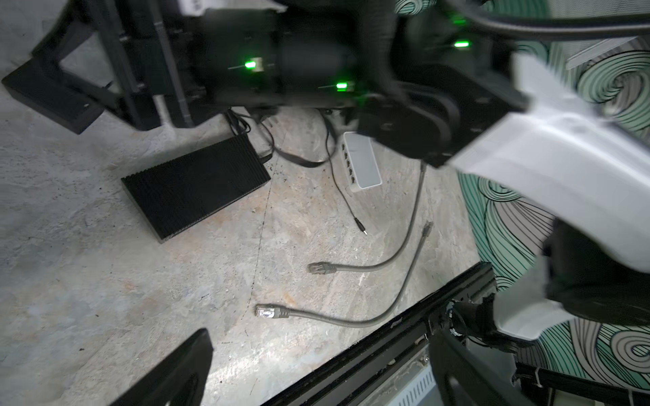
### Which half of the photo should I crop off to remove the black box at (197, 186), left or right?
left

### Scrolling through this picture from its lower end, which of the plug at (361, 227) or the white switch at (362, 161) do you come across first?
the plug

